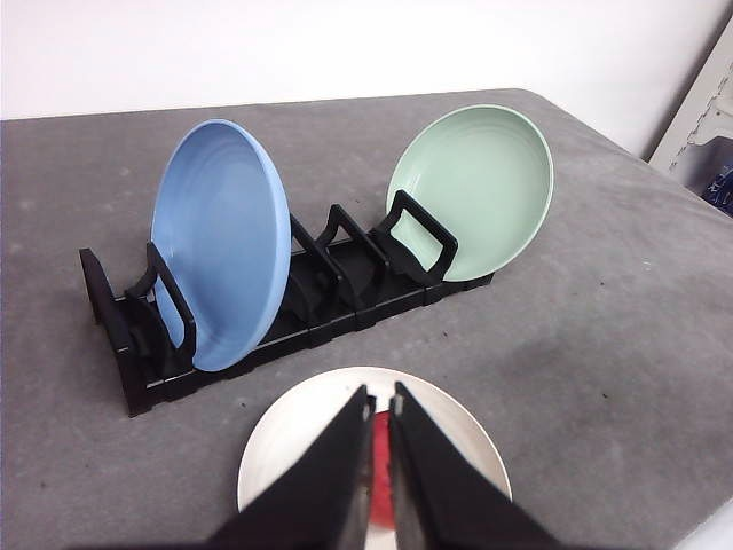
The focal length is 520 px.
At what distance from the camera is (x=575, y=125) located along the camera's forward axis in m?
1.05

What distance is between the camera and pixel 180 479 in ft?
1.25

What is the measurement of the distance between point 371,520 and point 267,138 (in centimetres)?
57.5

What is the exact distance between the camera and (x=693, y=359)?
0.59 m

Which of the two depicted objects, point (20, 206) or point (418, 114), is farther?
point (418, 114)

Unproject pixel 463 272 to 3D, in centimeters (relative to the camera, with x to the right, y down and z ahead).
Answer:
(8.9, -0.2, 56.5)

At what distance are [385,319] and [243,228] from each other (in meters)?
0.19

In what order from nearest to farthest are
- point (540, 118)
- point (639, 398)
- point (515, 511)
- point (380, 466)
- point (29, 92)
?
point (515, 511) → point (380, 466) → point (639, 398) → point (29, 92) → point (540, 118)

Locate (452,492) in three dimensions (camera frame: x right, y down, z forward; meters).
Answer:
(0.011, 0.033, 0.078)

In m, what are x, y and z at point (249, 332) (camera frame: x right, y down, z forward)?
(-0.099, 0.044, 0.390)

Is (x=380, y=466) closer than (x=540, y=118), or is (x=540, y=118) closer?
(x=380, y=466)

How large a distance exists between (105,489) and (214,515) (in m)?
0.08

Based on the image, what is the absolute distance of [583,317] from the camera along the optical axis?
1.996 ft

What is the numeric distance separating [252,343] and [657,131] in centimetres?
164.1

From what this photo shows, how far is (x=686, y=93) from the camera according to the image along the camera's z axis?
61.62 inches

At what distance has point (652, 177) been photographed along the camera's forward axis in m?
0.94

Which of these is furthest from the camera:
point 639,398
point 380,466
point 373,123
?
point 373,123

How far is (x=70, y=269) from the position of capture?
51.0cm

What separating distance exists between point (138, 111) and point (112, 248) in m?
0.30

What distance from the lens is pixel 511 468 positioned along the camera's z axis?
1.452ft

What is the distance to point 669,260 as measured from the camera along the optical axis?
2.421ft

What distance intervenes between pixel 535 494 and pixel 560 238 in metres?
0.40
